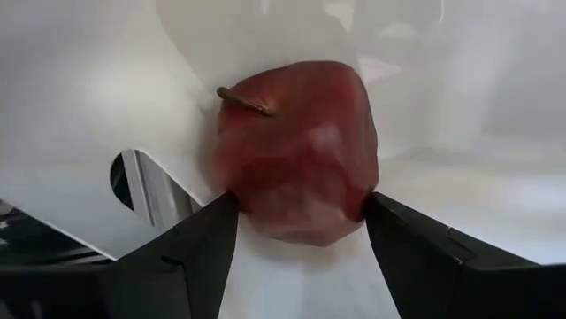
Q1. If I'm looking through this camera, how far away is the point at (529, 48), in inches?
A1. 3.9

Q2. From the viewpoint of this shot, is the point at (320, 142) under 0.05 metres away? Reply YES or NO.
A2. NO

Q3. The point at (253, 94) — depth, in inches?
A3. 3.9

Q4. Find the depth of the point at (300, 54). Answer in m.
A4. 0.104

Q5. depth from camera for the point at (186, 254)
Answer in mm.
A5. 60

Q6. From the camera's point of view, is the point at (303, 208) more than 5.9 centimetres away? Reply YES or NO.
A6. YES

